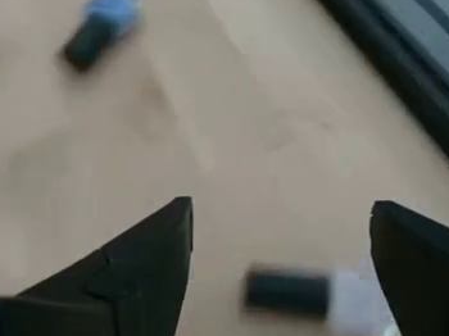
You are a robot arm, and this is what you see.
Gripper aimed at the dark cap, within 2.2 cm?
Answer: no
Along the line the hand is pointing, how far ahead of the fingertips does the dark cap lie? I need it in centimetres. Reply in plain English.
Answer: Around 2.5 cm forward.
